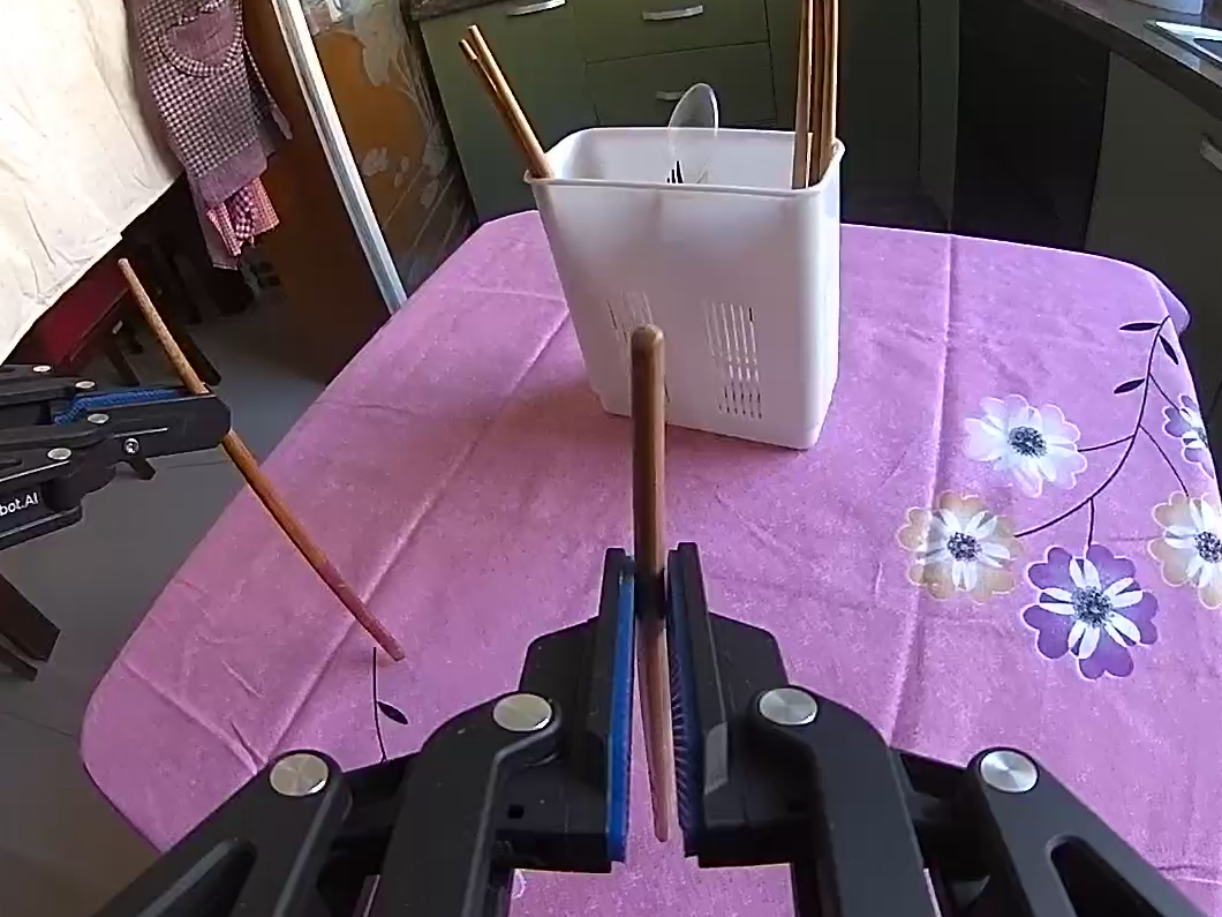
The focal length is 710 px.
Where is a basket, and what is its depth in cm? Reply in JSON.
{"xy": [724, 257], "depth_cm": 30.6}
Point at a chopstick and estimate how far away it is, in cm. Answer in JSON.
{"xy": [493, 81], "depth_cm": 28.4}
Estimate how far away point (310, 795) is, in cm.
6.2
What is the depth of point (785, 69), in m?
1.656
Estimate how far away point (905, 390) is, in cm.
39.8
